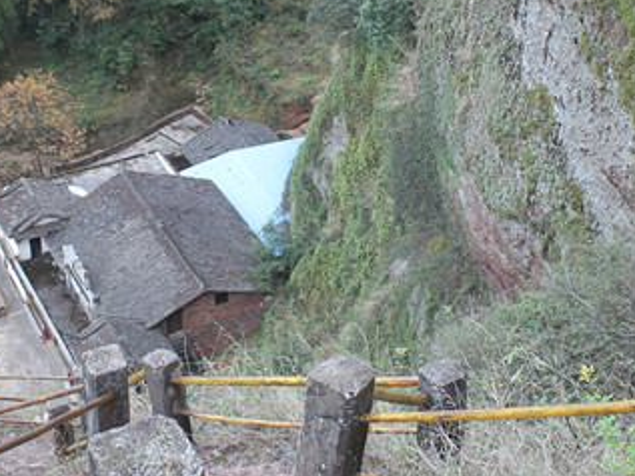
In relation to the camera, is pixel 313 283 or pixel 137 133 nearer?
pixel 313 283

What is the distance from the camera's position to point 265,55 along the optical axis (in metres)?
24.8

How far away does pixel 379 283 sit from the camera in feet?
41.0

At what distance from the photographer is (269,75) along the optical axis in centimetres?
2416

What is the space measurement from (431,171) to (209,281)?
556 cm

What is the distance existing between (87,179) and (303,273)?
27.1 ft

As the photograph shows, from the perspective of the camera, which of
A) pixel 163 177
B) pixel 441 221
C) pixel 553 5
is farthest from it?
pixel 163 177

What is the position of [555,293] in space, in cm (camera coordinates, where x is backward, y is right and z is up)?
(-646, 180, -40)

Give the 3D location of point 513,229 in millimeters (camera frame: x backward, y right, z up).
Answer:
(-9547, 2200, 119)

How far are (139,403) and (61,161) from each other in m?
17.6

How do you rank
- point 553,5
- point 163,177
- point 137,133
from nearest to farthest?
1. point 553,5
2. point 163,177
3. point 137,133

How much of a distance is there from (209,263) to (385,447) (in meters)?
11.8

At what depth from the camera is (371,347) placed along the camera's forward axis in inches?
434

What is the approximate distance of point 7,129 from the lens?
22765 millimetres

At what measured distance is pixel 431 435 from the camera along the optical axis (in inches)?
177

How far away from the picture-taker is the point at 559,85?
8.91 meters

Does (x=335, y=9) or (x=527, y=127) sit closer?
(x=527, y=127)

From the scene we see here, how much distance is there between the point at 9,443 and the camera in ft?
12.7

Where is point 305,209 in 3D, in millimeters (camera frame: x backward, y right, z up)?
(-16795, -254, 606)

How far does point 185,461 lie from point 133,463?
144mm

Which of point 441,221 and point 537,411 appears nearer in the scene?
point 537,411

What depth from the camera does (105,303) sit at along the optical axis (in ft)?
53.3

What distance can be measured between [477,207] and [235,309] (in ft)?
23.4
